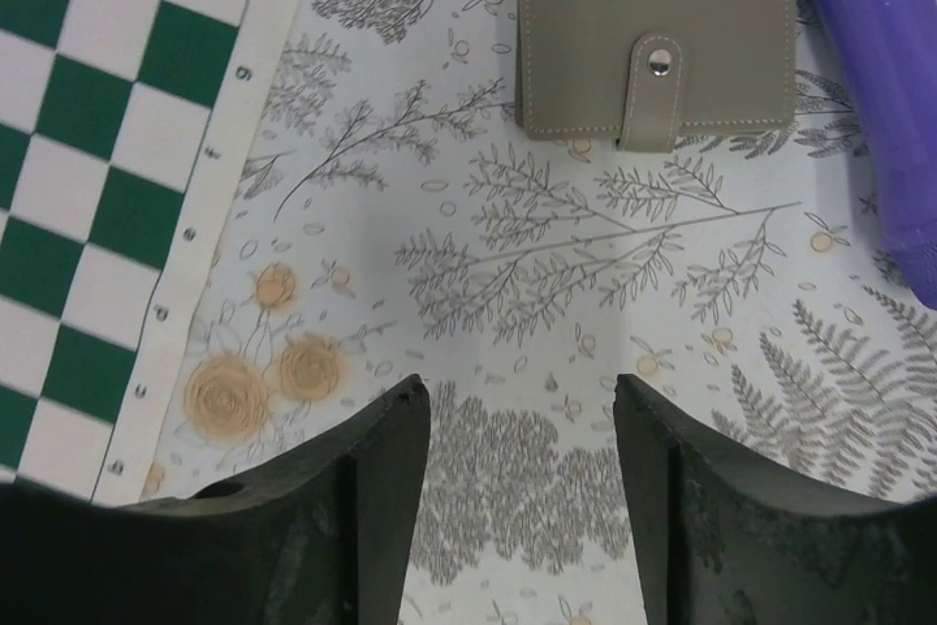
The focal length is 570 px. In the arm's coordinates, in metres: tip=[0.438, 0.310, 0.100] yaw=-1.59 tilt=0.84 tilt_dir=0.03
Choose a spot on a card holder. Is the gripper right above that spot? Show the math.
Card holder: pixel (643, 72)
Spot straight below the gripper: (537, 355)
Error right in the image ≈ 0.042 m
Error up in the image ≈ 0.109 m
Image right, in the arm's axes = (cos(yaw), sin(yaw)) = (cos(-1.59), sin(-1.59)) = (-0.019, -1.000)
Image up, in the arm's axes = (-sin(yaw), cos(yaw)) = (1.000, -0.019)
Move = error right × image right + error up × image up = 0.042 × (-0.019, -1.000) + 0.109 × (1.000, -0.019) = (0.108, -0.044) m
New position = tip + move = (0.438, 0.310) + (0.108, -0.044) = (0.546, 0.266) m
Distance to move = √(0.108² + (-0.044)²) = 0.117 m
Lined up (within 0.02 m)? 0.117 ≥ 0.02, so no
